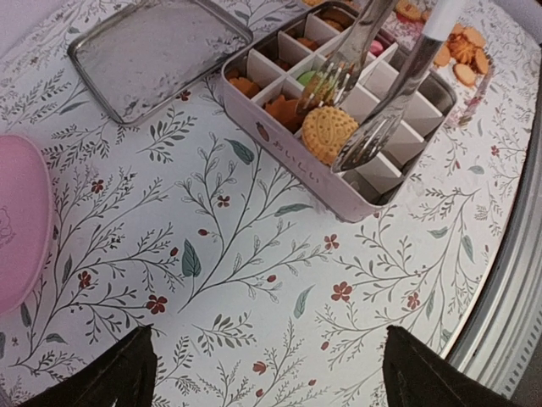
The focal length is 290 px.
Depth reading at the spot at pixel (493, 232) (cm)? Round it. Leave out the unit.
27
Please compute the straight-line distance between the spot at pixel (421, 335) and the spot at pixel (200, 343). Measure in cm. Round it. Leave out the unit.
21
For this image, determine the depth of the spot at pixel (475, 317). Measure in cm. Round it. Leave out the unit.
25
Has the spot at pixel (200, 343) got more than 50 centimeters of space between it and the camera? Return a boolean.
False
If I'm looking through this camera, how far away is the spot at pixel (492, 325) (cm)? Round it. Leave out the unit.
24
